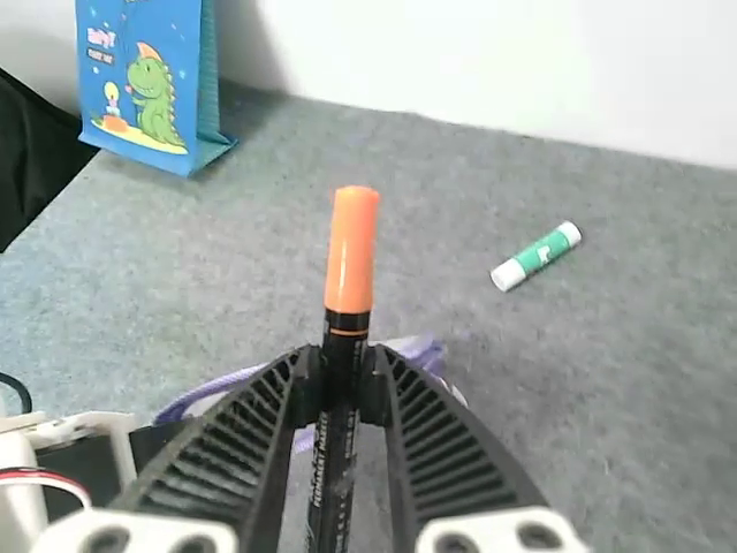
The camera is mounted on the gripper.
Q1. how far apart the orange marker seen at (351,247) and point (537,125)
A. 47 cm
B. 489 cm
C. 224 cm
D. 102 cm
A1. A

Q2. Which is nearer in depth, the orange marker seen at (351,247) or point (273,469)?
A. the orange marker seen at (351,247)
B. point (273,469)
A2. B

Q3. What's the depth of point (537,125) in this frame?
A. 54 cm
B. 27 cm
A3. A

